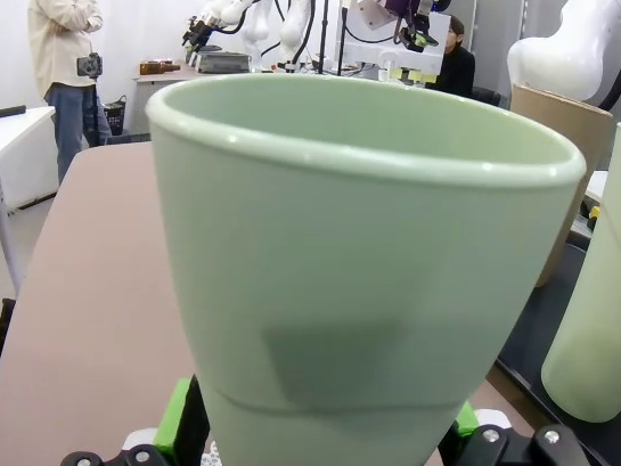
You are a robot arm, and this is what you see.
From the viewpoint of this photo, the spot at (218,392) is 7.5 cm away.
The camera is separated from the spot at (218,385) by 7.4 cm.
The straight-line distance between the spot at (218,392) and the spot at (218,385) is 0.2 cm.
